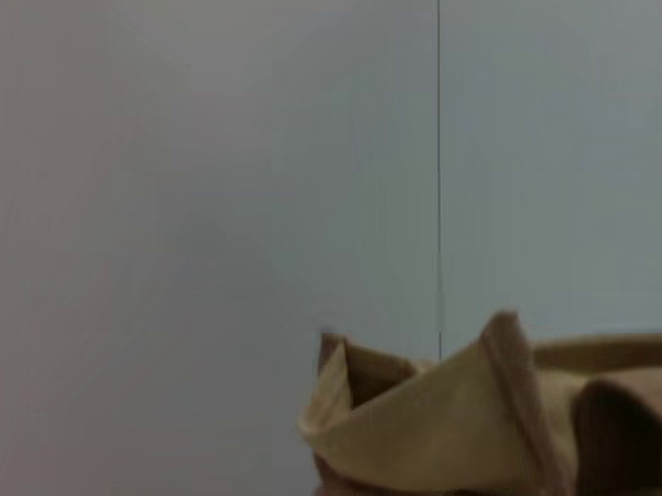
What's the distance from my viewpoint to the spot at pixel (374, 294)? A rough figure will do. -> about 25 inches
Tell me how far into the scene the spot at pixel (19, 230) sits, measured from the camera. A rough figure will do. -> about 18 inches
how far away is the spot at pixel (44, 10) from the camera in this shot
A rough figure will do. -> about 18 inches
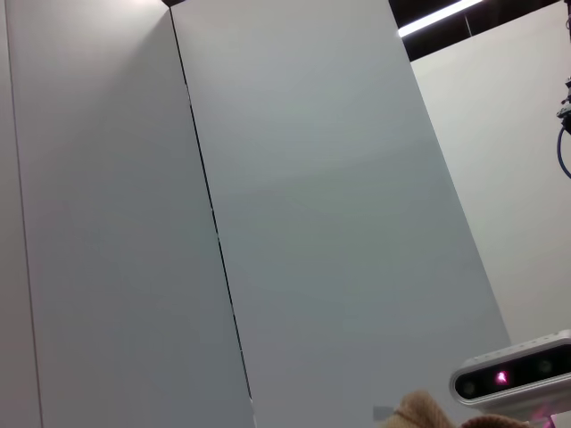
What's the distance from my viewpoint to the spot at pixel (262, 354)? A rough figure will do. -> about 35 inches
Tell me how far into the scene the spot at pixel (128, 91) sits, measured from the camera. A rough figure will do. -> about 33 inches
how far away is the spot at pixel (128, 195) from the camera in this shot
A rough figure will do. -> about 30 inches
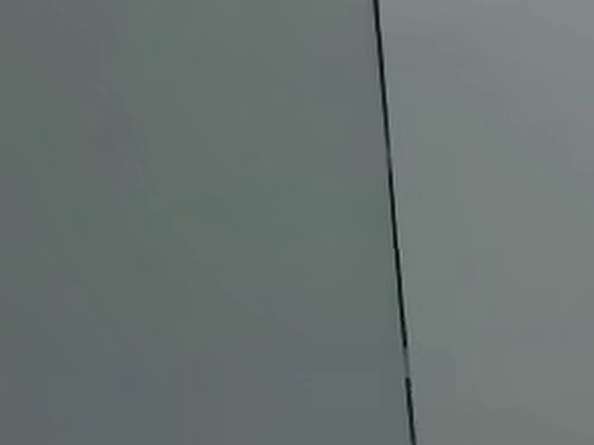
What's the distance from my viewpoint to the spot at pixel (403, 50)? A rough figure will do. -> about 41 inches
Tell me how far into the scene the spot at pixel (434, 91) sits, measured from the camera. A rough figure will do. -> about 40 inches
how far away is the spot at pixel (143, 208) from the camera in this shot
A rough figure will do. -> about 31 inches
